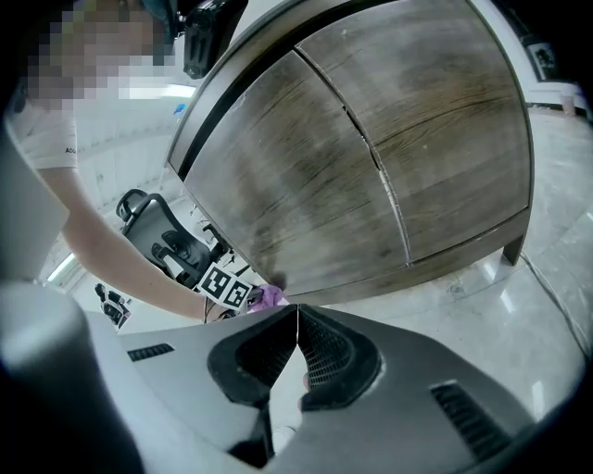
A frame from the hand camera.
So which is further, pixel x=263, y=193 or pixel x=182, y=200?
Answer: pixel x=182, y=200
What's the depth to pixel x=411, y=250?
Answer: 242 mm
Compute the depth of pixel x=168, y=255 in camera coordinates.
Answer: 743 mm
Compute the norm of the vector from pixel x=263, y=193 to pixel x=380, y=255.
Answer: 266 mm
how far pixel x=182, y=200 from pixel x=411, y=250
Answer: 5695 mm
Assess if pixel x=215, y=201 is at a larger distance from the camera than pixel x=401, y=247. (Y/N)
Answer: Y
